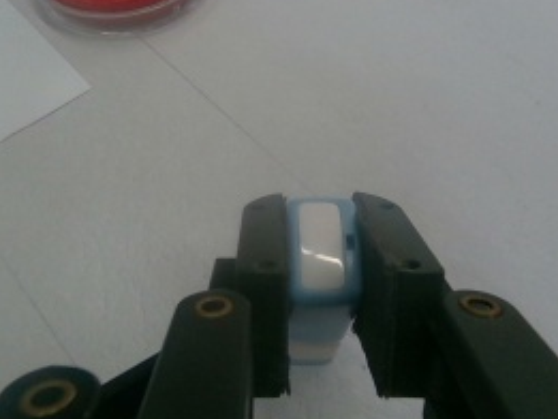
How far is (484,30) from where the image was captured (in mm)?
203

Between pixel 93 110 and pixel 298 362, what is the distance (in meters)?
0.123

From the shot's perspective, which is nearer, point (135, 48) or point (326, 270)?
point (326, 270)

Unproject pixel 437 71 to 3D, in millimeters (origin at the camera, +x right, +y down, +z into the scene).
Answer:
(66, -57, 192)

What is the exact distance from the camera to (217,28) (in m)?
0.201

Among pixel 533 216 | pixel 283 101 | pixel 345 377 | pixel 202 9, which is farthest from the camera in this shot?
pixel 202 9

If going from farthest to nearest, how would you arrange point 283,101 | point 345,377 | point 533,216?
point 283,101, point 533,216, point 345,377

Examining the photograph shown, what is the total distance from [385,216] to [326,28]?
0.138 meters

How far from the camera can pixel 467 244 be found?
0.156 metres

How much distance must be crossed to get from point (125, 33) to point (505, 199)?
16.6 centimetres

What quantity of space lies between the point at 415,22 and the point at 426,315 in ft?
0.552

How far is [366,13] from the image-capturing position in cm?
20.7

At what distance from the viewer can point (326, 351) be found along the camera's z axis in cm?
11.6

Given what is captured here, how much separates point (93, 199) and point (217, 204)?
0.143 ft

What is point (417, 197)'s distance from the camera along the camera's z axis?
0.164 metres

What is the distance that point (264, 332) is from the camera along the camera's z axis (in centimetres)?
7.7

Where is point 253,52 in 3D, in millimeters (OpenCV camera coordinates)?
(-11, -66, 195)

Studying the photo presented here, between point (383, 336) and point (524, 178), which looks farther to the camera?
point (524, 178)

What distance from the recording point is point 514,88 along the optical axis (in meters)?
0.188

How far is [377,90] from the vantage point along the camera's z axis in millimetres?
187

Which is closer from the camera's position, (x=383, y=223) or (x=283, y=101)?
(x=383, y=223)

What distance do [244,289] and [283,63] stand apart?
0.457ft

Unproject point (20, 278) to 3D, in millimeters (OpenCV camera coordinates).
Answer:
(-83, 22, 148)
